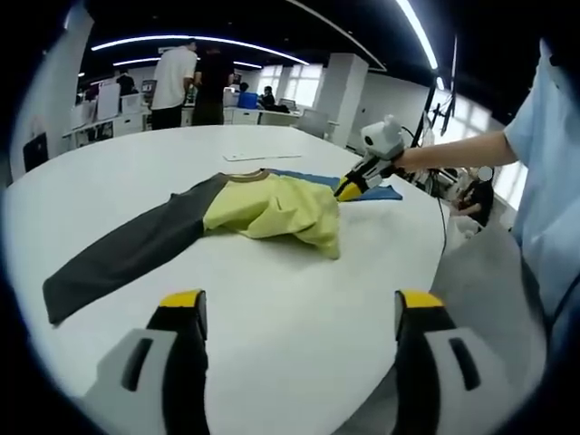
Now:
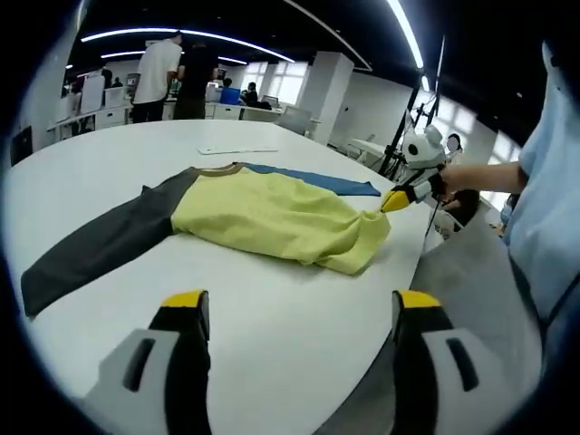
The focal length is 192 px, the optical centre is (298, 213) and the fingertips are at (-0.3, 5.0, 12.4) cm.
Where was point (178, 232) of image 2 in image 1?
[210, 234]
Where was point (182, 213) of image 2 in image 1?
[213, 216]
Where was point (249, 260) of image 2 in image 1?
[276, 261]
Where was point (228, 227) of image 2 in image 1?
[257, 229]
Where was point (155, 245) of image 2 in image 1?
[187, 247]
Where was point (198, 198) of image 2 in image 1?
[228, 203]
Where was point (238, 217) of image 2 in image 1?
[267, 220]
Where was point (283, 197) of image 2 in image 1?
[309, 201]
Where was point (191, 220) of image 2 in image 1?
[222, 223]
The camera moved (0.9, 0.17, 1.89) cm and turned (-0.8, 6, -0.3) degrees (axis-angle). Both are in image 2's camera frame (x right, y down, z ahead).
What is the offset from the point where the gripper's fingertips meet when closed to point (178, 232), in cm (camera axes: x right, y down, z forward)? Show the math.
Same point in image 1: (210, 234)
Lens distortion: too large to triangulate
Depth by eye ≈ 22.8 cm
Right of the camera ≈ -16.6 cm
Down from the camera ≈ 2.7 cm
Offset = (right, down, depth) - fingertips = (-16.6, 2.7, 22.8) - (-0.3, 5.0, 12.4) = (-16.3, -2.3, 10.4) cm
Is that point where the fingertips would close? no
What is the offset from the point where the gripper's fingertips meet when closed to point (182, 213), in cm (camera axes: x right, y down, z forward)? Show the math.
Same point in image 1: (213, 216)
Lens distortion: too large to triangulate
Depth by eye ≈ 23.8 cm
Right of the camera ≈ -16.6 cm
Down from the camera ≈ 0.0 cm
Offset = (right, down, depth) - fingertips = (-16.6, 0.0, 23.8) - (-0.3, 5.0, 12.4) = (-16.3, -5.0, 11.4) cm
Is that point where the fingertips would close? no
